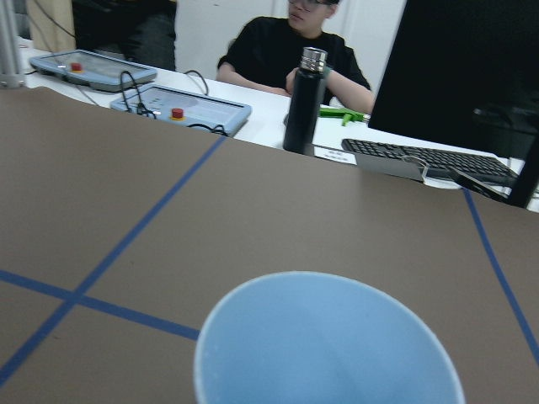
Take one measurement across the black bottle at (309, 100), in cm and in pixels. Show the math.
Physical span: about 6.1 cm
Endpoints: (292, 97), (320, 103)
Span in pixels = sqrt((320 - 292)^2 + (103 - 97)^2) = 29 px
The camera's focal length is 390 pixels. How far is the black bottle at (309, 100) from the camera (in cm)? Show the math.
Distance from the camera = focal length * physical span / span in pixels = 390 * 6.1 / 29 = 82.0 cm
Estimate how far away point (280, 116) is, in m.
1.09
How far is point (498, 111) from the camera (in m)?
0.67
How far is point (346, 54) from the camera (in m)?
1.43
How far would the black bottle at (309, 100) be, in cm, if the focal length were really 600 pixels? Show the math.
Distance from the camera = focal length * physical span / span in pixels = 600 * 6.1 / 29 = 126.2 cm
